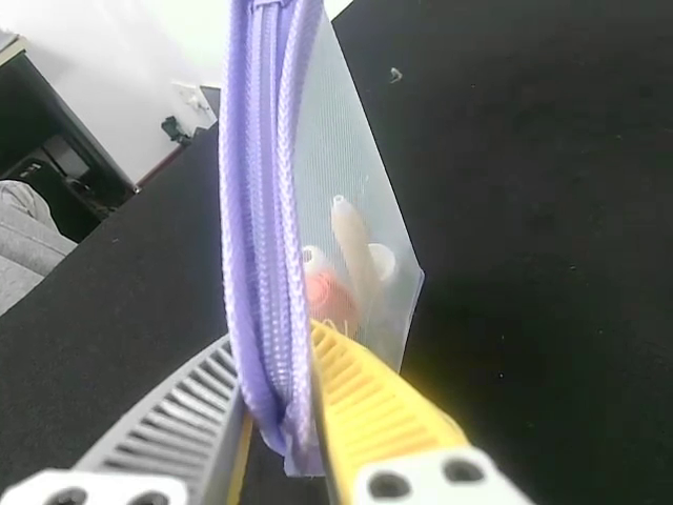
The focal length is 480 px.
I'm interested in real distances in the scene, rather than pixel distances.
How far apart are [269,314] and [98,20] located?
1274mm

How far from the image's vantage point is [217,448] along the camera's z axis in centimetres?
8.7

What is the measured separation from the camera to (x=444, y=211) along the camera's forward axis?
335 mm

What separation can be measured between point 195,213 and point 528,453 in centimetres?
32.1

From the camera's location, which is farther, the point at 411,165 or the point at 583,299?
the point at 411,165

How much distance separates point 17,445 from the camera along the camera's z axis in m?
0.341

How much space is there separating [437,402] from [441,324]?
1.83 inches

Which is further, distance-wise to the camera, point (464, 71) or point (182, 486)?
point (464, 71)

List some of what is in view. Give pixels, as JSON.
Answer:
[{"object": "stationery", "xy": [353, 257]}]

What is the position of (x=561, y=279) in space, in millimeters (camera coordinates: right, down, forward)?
(136, 18, 276)

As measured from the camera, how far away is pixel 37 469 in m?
0.322

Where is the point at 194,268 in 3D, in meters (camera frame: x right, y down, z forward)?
(-0.104, 0.017, 0.387)

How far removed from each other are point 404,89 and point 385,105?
0.078 feet

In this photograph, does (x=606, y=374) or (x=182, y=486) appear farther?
(x=606, y=374)

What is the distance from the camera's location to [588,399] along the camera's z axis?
0.233 meters

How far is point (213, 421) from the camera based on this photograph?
0.093 metres

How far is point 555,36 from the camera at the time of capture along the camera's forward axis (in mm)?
407

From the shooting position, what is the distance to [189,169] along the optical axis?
0.475 m
